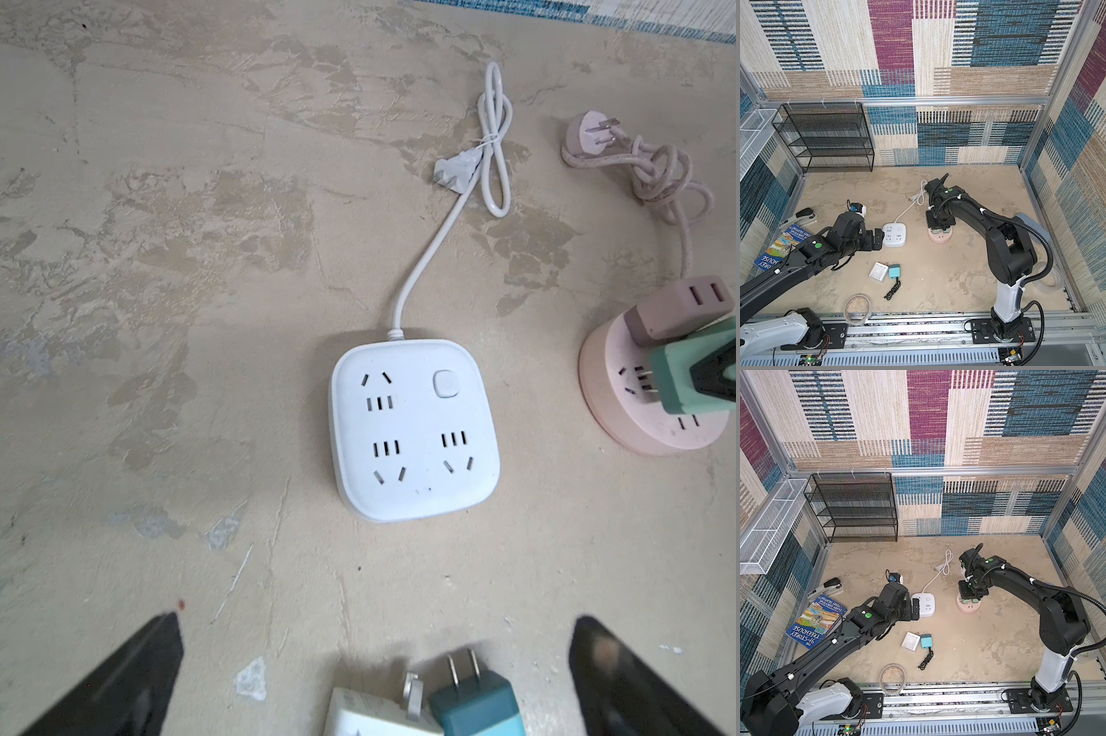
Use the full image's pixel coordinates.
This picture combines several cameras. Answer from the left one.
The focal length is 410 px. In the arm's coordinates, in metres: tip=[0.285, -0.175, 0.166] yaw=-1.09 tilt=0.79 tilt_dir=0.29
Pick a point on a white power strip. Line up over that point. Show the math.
White power strip: pixel (416, 433)
Where the gripper would land: (320, 535)
Error right in the picture ≈ 0.052 m
Error up in the picture ≈ 0.053 m
Picture right, in the arm's axes = (cos(yaw), sin(yaw)) = (cos(-1.09), sin(-1.09)) = (0.462, -0.887)
Picture up, in the arm's axes = (-sin(yaw), cos(yaw)) = (0.887, 0.462)
Move = error right × picture right + error up × picture up = 0.052 × (0.462, -0.887) + 0.053 × (0.887, 0.462) = (0.071, -0.022) m
Goal = tip + move = (0.285, -0.175) + (0.071, -0.022) = (0.356, -0.197) m
Distance to move = √(0.071² + (-0.022)²) = 0.074 m
Already lined up (within 0.02 m)? 0.074 ≥ 0.02, so no
